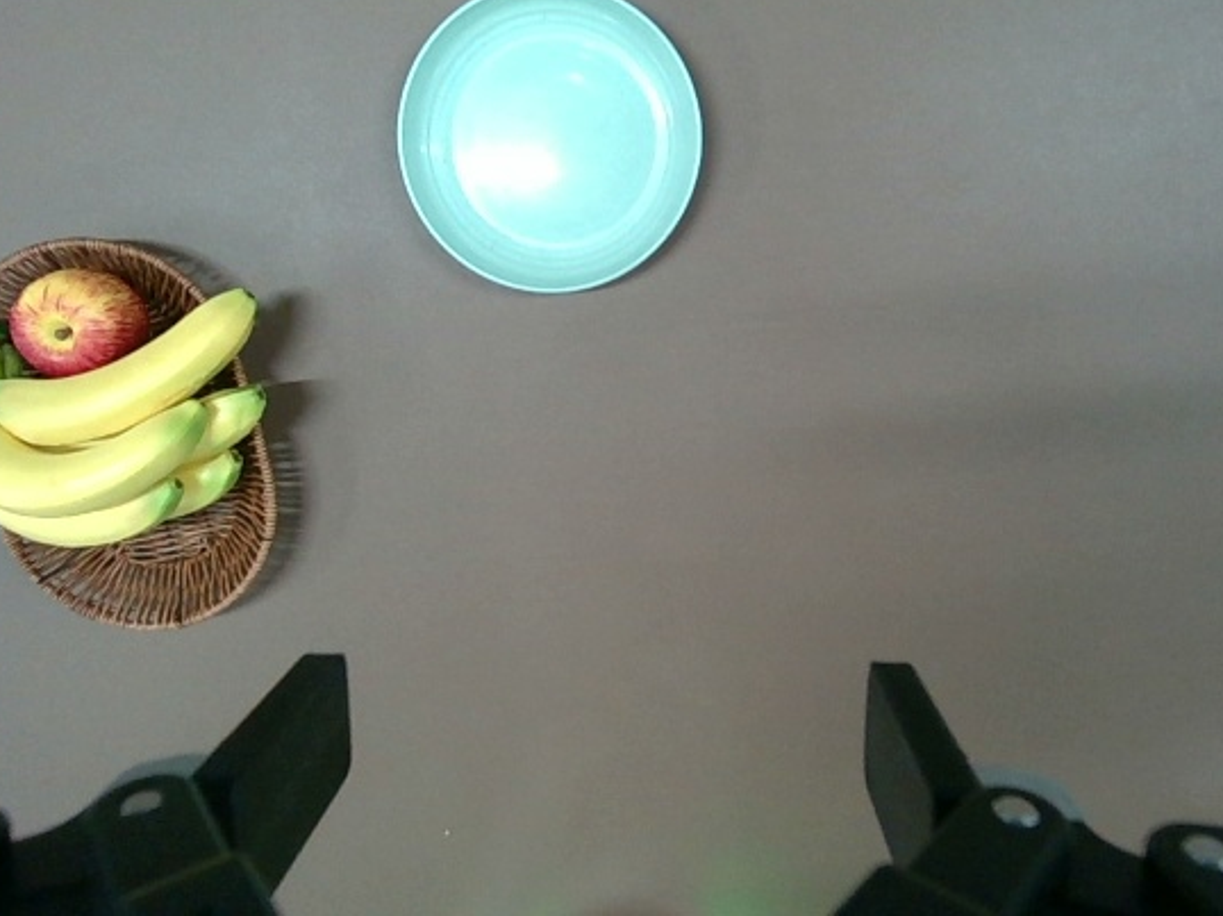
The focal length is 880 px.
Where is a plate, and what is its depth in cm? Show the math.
Pixel: (548, 107)
Opposite edges: (398, 136), (701, 136)
Size in the image = 701 - 398 = 303 px
Physical size ≈ 19.8 cm
Distance from the camera = focal length · physical size / size in the image = 880 · 19.8 / 303 = 57.5 cm
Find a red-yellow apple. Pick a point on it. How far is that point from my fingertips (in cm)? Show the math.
Where the fingertips would meet: pixel (608, 713), depth ≈ 16.4 cm
Red-yellow apple: pixel (78, 319), depth ≈ 55.3 cm
Forward = object depth - fingertip depth = 55.3 - 16.4 = 38.9 cm
Right of the fingertips ≈ -36.0 cm
Down from the fingertips ≈ -10.1 cm
Distance = √(forward² + right² + down²) = √(38.9² + (-36.0)² + (-10.1)²) = 54.0 cm
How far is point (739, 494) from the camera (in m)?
0.638
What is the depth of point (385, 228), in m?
0.609
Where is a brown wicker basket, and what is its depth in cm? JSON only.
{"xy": [180, 573], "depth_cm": 64.4}
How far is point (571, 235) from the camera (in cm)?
59.9
